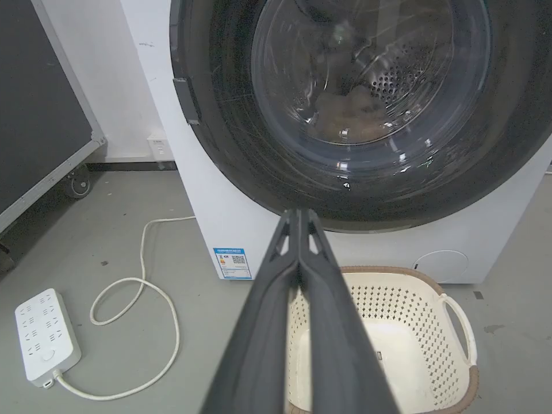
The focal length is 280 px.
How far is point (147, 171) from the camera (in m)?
1.201
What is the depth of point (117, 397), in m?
0.519
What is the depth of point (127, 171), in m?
1.215
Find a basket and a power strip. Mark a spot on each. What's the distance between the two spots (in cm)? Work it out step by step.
Basket: at (403, 302), depth ≈ 56.0 cm
Power strip: at (50, 349), depth ≈ 57.2 cm
Offset across the image ≈ 74.8 cm
Depth offset = 57.2 - 56.0 = 1.2 cm
Distance = √(offset across the image² + depth offset²) = √(74.8² + 1.2²) = 74.8 cm
